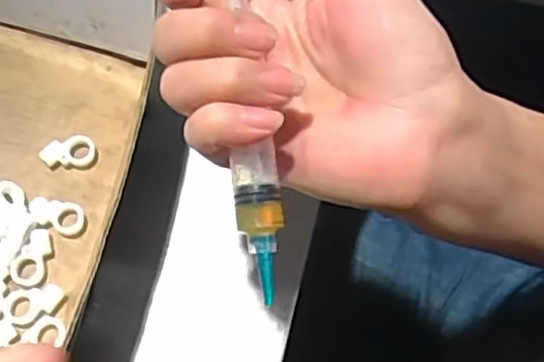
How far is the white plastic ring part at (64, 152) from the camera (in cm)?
39.5
